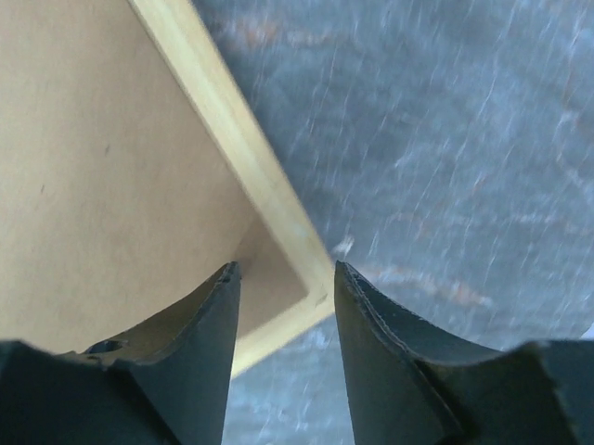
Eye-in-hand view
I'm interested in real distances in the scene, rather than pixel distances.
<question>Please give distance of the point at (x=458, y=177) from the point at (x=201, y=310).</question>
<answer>About 5.6 inches.</answer>
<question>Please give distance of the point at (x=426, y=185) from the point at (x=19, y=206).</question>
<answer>About 6.3 inches.</answer>
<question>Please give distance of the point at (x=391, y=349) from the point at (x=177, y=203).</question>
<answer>About 3.9 inches.</answer>
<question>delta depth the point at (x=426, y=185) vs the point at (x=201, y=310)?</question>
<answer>About 3.5 inches.</answer>
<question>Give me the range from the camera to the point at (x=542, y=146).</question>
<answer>About 7.8 inches.</answer>
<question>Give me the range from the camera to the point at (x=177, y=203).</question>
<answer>About 5.7 inches.</answer>
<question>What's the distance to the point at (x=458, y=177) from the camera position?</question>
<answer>About 7.4 inches.</answer>
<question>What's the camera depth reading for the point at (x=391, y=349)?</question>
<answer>About 2.8 inches.</answer>
